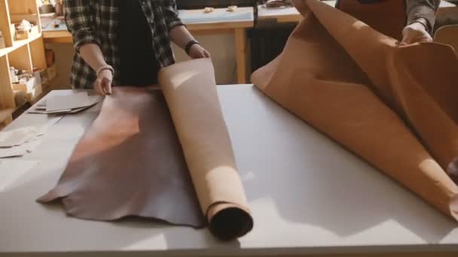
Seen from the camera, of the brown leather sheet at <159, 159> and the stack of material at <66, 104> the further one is the stack of material.
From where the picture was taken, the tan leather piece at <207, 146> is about 2.9 m away.
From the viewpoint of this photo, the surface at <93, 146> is 3.1 m away.
